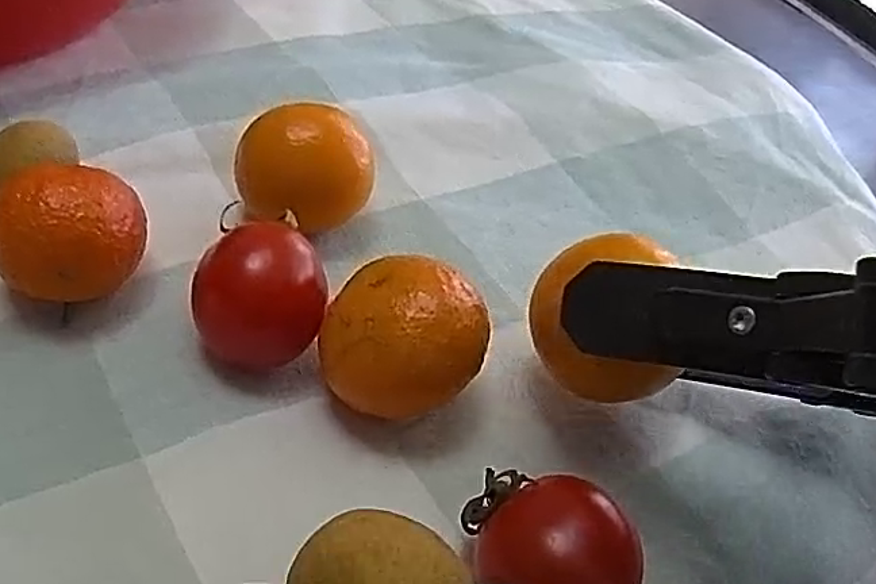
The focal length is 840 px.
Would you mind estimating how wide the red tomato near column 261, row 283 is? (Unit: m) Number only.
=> 0.030
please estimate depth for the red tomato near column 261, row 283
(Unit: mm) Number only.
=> 177
